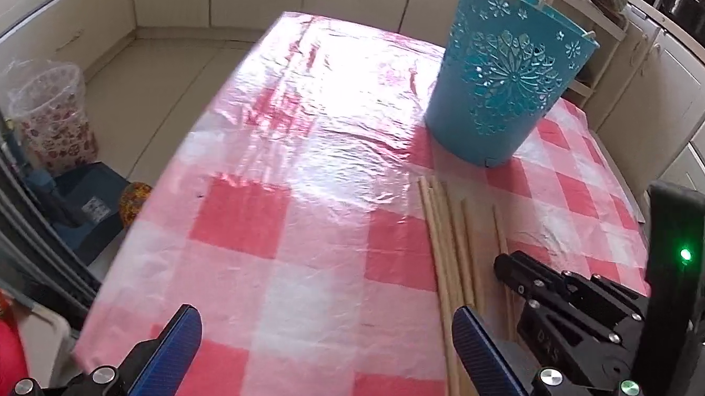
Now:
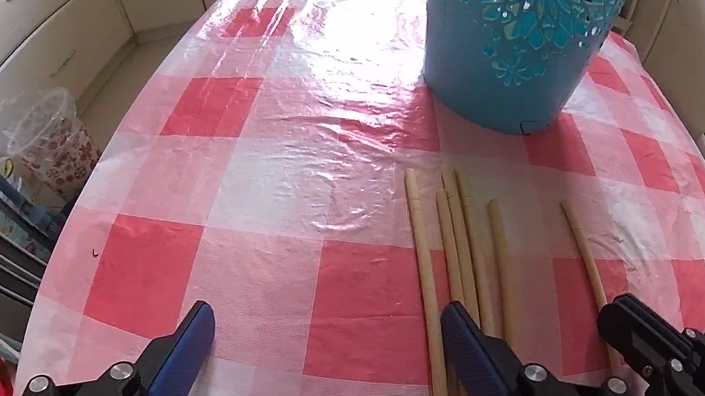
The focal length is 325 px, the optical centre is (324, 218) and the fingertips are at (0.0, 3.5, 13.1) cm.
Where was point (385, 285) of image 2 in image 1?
[407, 236]
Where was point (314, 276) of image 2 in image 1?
[367, 225]
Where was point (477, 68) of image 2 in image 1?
[463, 121]
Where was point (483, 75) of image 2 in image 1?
[466, 126]
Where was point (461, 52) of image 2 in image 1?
[454, 109]
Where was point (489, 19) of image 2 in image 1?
[478, 94]
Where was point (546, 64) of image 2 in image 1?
[506, 124]
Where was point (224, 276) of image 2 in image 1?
[310, 220]
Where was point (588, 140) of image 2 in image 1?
[530, 176]
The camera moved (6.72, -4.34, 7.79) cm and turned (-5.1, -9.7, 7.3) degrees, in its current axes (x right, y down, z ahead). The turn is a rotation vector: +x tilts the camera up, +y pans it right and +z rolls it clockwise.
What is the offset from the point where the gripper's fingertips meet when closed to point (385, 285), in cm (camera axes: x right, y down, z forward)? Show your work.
In image 1: (407, 236)
Lens distortion: small
Without the rotation = (407, 236) rotated by (5.1, 9.7, -7.3) degrees = (469, 192)
Shift in y = 192 - 285 = -93 px
Pixels from centre = 192 - 218 = -26 px
Depth = (focal length × move down - pixels from centre × move ahead) / shift = (325 × (-4.34) - (-26) × 7.79) / (-93) = (-1410.5 - (-202.54)) / (-93) = -1207.96 / (-93) = 13.0 cm
Right of the camera = (x - centre x) × depth / focal length = (385 - 324) × 13.0 / 325 = 2.4 cm
Down from the camera = (y - centre y) × depth / focal length = (285 - 218) × 13.0 / 325 = 2.7 cm
From the fingertips = (right, down, depth) - fingertips = (2.4, 2.7, 13.0) - (0.0, 3.5, 13.1) = (2.4, -0.8, -0.1) cm
Between the fingers? maybe
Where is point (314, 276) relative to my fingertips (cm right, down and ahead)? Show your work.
In image 1: (367, 225)
Lens distortion: small
Without the rotation = (367, 225) rotated by (5.1, 9.7, -7.3) degrees = (424, 186)
Shift in x = 424 - 314 = 110 px
Pixels from centre = 424 - 324 = 100 px
Depth = (focal length × move right - pixels from centre × move ahead) / shift = (325 × 6.72 - 100 × 7.79) / 110 = (2184 - 779) / 110 = 1405 / 110 = 12.8 cm
Right of the camera = (x - centre x) × depth / focal length = (314 - 324) × 12.8 / 325 = -0.4 cm
Down from the camera = (y - centre y) × depth / focal length = (276 - 218) × 12.8 / 325 = 2.3 cm
From the fingertips = (right, down, depth) - fingertips = (-0.4, 2.3, 12.8) - (0.0, 3.5, 13.1) = (-0.4, -1.2, -0.3) cm
Between the fingers? maybe
